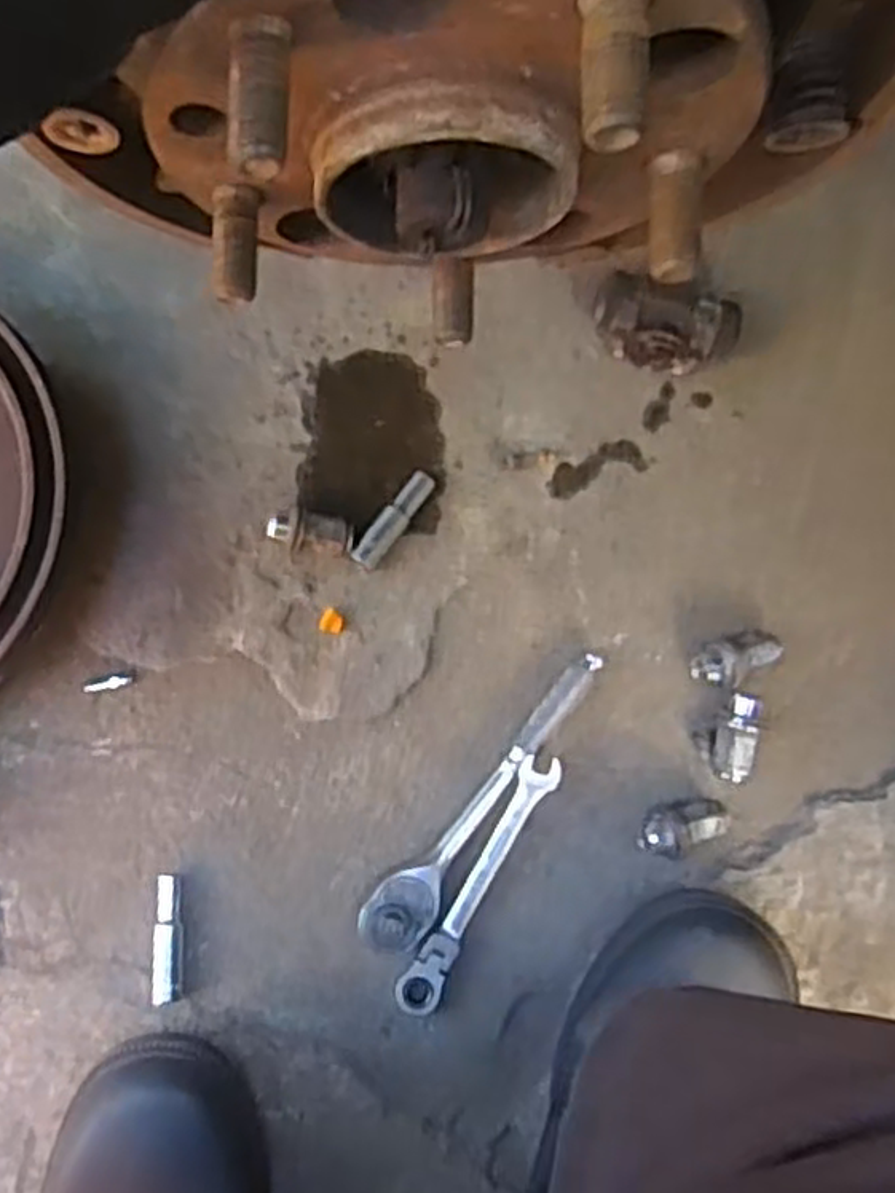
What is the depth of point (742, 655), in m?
0.559
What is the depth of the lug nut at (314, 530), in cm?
57.4
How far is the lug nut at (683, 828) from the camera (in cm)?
55.5
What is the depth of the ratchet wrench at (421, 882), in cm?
56.5
